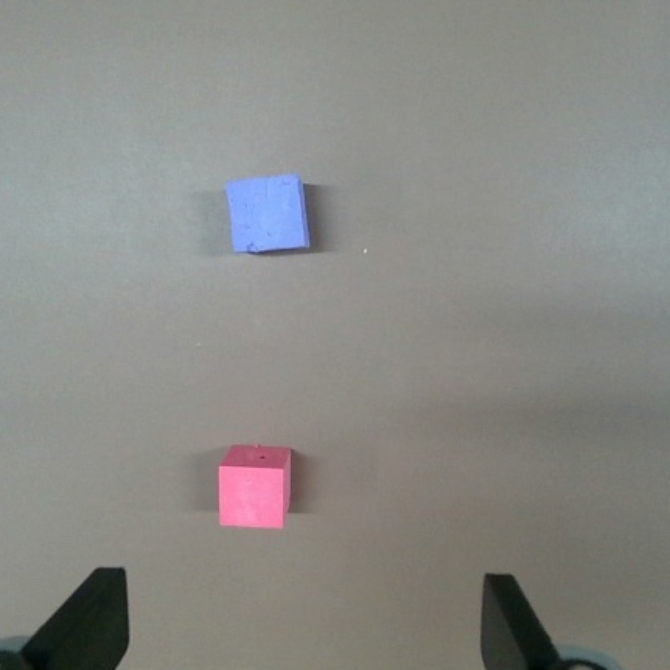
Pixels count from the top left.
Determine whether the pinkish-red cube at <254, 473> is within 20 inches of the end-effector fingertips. yes
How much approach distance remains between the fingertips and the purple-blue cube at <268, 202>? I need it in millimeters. The approach-axis offset between the TCP and the purple-blue cube at <268, 202> is 356 millimeters.
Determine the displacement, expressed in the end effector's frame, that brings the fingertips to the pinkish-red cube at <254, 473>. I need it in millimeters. In the end effector's own frame, reaching the pinkish-red cube at <254, 473> takes a move of 72 millimeters left, 57 millimeters down and 383 millimeters forward.
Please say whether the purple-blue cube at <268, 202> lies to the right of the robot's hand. no
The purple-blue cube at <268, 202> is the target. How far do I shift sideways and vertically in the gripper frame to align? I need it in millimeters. Aligning the claw with the purple-blue cube at <268, 202> in gripper coordinates takes 53 millimeters left and 180 millimeters up.
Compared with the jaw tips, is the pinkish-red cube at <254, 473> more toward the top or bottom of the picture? The pinkish-red cube at <254, 473> is nearer the top of the picture than the jaw tips.
